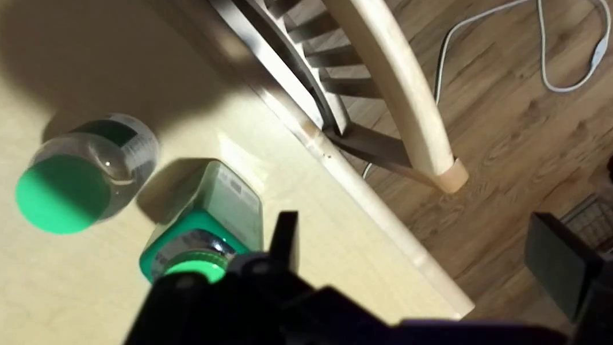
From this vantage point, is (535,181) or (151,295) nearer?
(151,295)

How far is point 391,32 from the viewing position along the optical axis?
14.78 inches

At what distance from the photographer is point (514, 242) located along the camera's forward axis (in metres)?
1.563

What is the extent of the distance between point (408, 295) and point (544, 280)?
0.479 m

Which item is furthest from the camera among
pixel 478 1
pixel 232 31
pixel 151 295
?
pixel 478 1

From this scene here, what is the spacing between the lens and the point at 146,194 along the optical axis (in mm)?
501

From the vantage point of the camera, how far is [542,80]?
1372mm

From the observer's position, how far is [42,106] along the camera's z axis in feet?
1.503

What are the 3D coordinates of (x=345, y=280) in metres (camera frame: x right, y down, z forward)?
(0.054, 0.149, 0.573)

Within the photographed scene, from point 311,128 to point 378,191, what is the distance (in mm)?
968

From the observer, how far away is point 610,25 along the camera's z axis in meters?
1.344

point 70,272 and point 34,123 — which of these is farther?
point 70,272

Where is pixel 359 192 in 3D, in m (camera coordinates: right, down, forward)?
(0.068, 0.026, 0.537)

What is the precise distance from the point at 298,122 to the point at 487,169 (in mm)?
1151

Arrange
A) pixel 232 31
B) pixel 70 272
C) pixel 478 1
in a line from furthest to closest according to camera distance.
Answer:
pixel 478 1 > pixel 70 272 > pixel 232 31

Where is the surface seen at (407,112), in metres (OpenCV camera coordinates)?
(0.101, -0.059, 0.416)

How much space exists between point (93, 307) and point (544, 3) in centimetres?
144.4

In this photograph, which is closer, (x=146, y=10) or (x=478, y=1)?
(x=146, y=10)

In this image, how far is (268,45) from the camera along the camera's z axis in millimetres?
775

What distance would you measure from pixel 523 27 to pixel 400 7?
41.5cm

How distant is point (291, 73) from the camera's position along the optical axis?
30.93 inches

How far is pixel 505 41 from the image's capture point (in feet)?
4.306

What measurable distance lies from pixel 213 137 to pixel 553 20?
129.8cm
